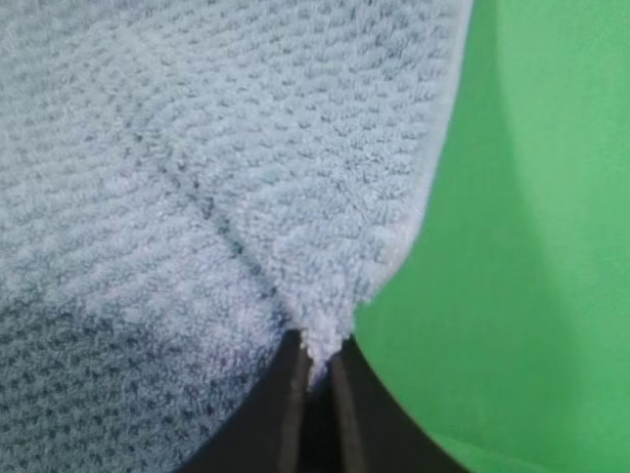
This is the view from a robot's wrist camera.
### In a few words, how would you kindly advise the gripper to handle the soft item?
Pinch the edge and lift gently.

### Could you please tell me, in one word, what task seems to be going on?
Folding

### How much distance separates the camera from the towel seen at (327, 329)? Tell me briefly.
Maybe 4.5 inches.

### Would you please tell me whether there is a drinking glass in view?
No, there is no drinking glass in view.

